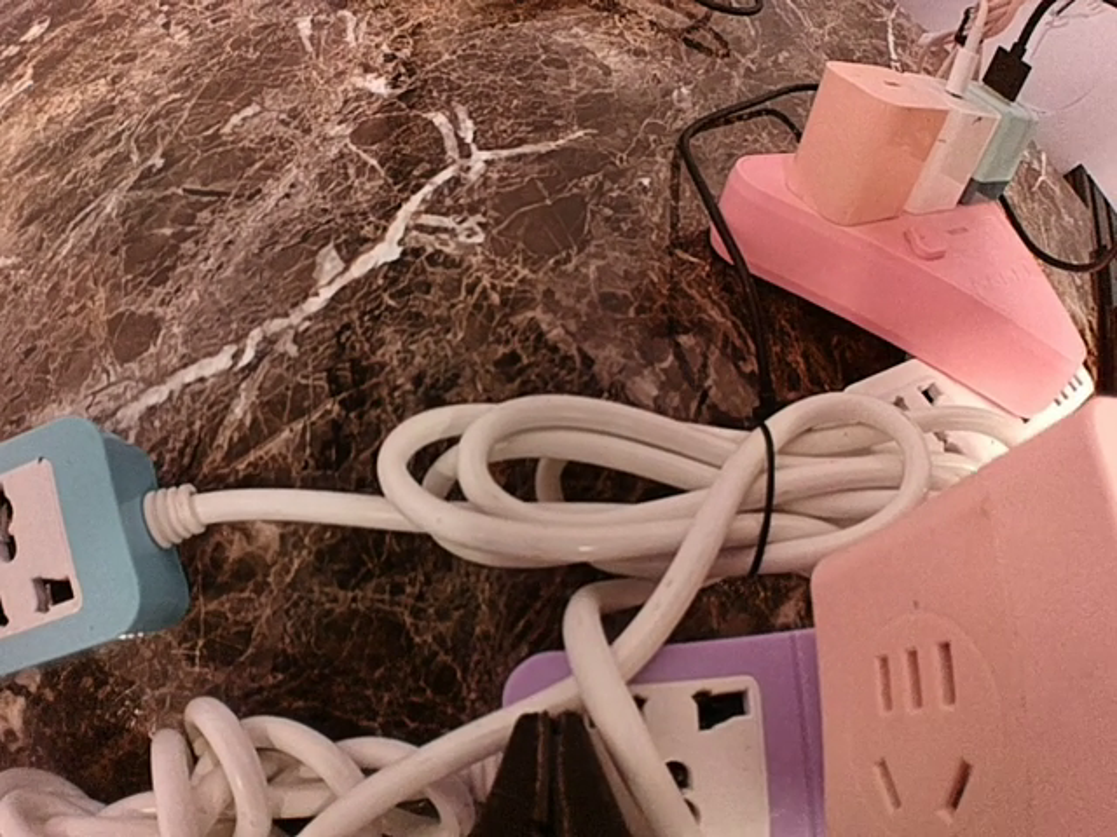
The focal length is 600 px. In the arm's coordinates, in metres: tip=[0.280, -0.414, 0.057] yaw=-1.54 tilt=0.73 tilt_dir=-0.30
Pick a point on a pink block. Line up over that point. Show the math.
Pink block: pixel (948, 286)
Where the gripper would land: (501, 690)
Offset right in the picture ≈ 0.125 m
Offset up in the picture ≈ 0.103 m
Picture right, in the arm's axes = (cos(yaw), sin(yaw)) = (cos(-1.54), sin(-1.54)) = (0.031, -1.000)
Picture up, in the arm's axes = (-sin(yaw), cos(yaw)) = (1.000, 0.031)
Move = offset right * picture right + offset up * picture up = 0.125 * (0.031, -1.000) + 0.103 * (1.000, 0.031) = (0.107, -0.122) m
New position = tip + move = (0.280, -0.414) + (0.107, -0.122) = (0.387, -0.536) m
Length of the move = sqrt(0.107^2 + (-0.122)^2) = 0.162 m
Lined up before moving (within 0.02 m)? 0.162 >= 0.02, so no
